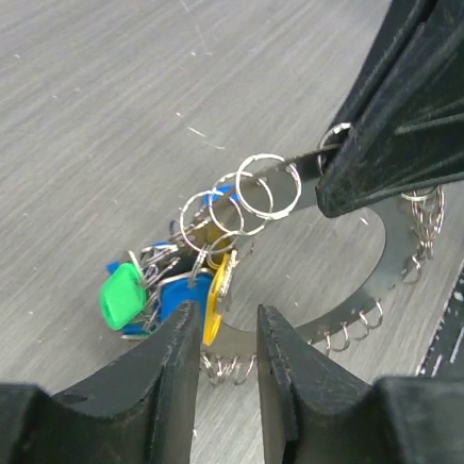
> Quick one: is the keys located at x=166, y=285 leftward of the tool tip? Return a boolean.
true
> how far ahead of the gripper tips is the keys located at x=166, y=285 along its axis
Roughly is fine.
25 millimeters
